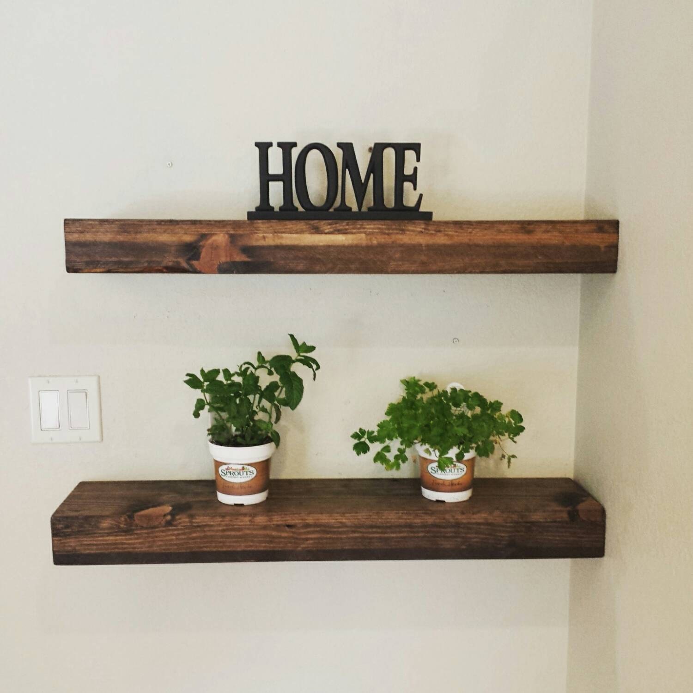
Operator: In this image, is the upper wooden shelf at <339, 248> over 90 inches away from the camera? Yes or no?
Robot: no
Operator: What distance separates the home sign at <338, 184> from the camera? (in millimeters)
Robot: 1546
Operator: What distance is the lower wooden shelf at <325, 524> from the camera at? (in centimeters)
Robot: 150.2
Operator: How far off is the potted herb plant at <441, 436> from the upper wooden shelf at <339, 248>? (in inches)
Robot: 13.0
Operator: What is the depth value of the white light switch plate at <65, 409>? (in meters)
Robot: 1.626
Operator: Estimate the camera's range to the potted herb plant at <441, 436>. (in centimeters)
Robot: 151.4
